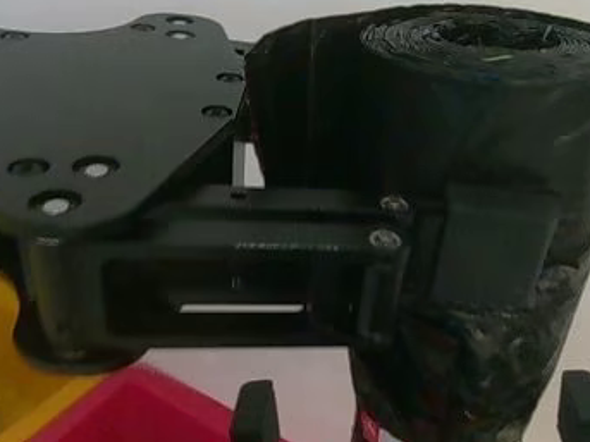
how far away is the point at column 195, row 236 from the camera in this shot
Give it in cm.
8.9 cm
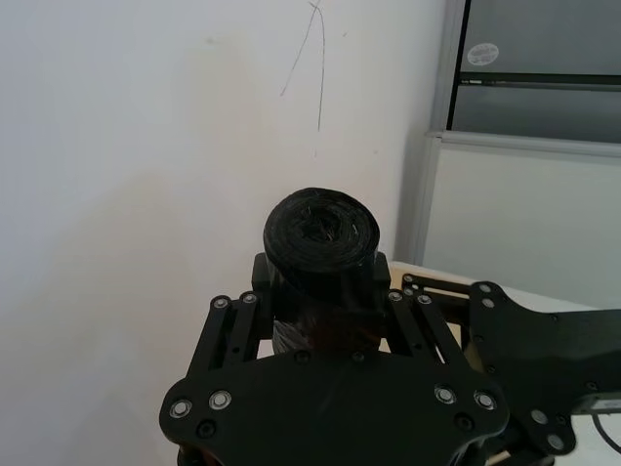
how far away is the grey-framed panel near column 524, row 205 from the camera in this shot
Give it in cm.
94.6 cm
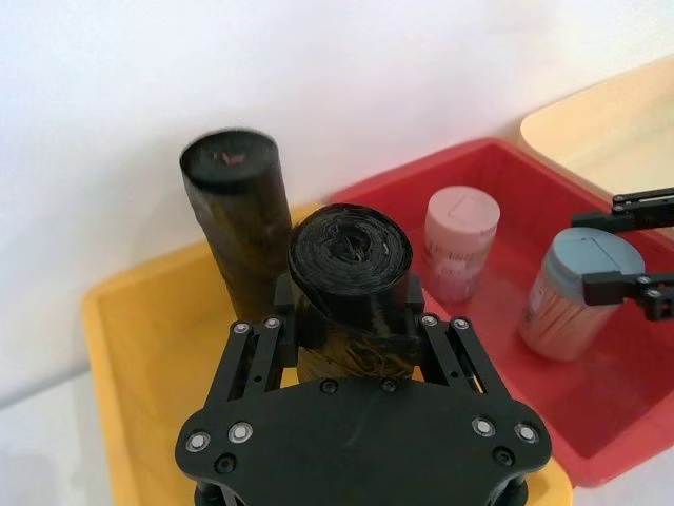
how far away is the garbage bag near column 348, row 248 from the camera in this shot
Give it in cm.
14.6 cm
